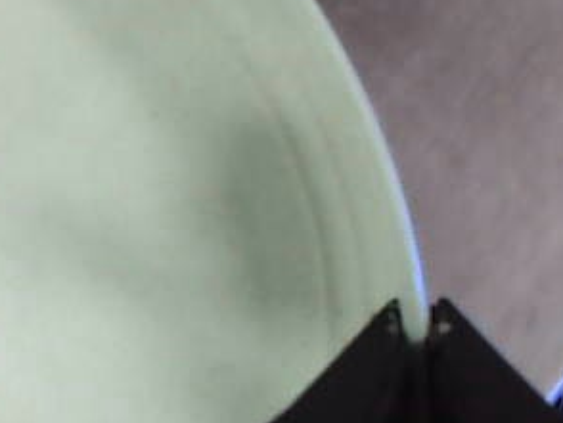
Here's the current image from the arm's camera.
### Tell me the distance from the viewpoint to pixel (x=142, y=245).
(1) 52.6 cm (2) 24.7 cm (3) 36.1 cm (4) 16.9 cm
4

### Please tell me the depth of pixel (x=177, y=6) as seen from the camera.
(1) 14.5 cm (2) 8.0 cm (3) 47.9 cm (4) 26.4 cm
1

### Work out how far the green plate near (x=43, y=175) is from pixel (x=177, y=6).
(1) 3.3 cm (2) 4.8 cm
2

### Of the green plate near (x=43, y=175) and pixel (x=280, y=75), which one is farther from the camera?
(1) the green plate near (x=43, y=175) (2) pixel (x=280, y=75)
1

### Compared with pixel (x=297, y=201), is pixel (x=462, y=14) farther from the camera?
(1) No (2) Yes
2

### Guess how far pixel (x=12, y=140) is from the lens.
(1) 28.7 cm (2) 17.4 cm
2

